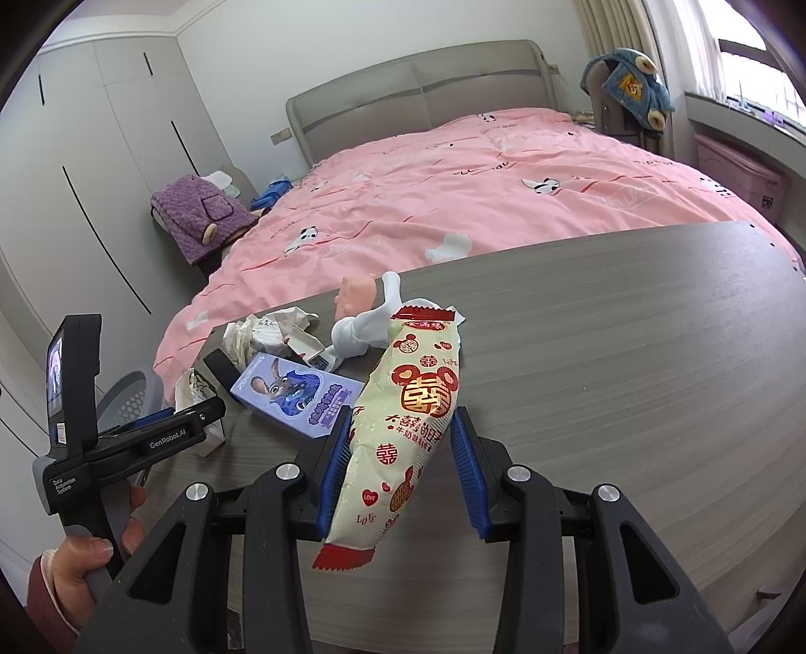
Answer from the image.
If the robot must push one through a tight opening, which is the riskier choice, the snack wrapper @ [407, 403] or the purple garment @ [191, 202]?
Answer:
the purple garment
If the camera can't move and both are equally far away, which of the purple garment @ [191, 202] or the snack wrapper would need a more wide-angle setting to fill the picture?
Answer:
the purple garment
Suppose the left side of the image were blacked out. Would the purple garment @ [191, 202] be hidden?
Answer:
yes
